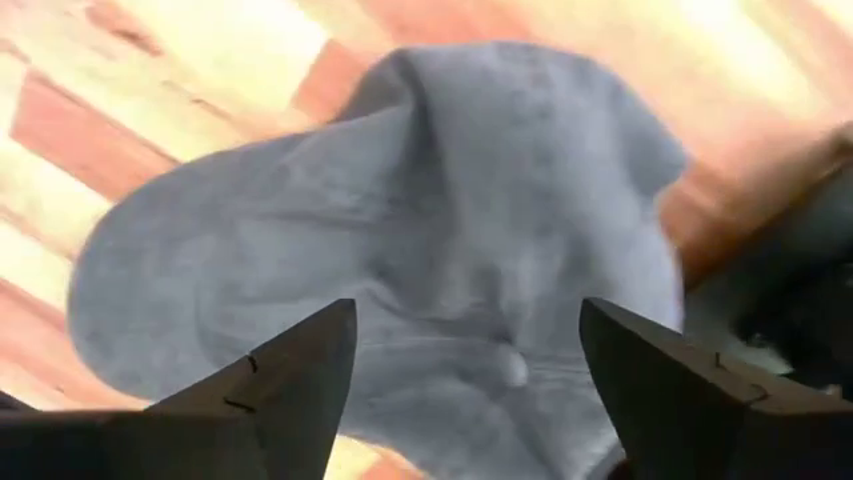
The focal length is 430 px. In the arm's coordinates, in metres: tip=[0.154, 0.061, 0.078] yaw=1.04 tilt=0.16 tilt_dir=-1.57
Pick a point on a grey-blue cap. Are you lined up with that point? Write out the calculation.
Grey-blue cap: pixel (399, 212)
Spot straight below the gripper: (486, 194)
Offset right in the picture ≈ -0.032 m
Offset up in the picture ≈ 0.005 m (as if seen from straight overhead; perspective puts the point's pixel below the landing spot)
Picture right, in the arm's axes = (cos(yaw), sin(yaw)) = (cos(1.04), sin(1.04)) = (0.506, 0.862)
Picture up, in the arm's axes = (-sin(yaw), cos(yaw)) = (-0.862, 0.506)
Move = offset right · picture right + offset up · picture up = -0.032 · (0.506, 0.862) + 0.005 · (-0.862, 0.506) = (-0.021, -0.025) m
Target = tip + move = (0.154, 0.061) + (-0.021, -0.025) = (0.133, 0.036) m
Distance to move = √((-0.021)² + (-0.025)²) = 0.033 m
Lined up (within 0.02 m)? 0.033 ≥ 0.02, so no
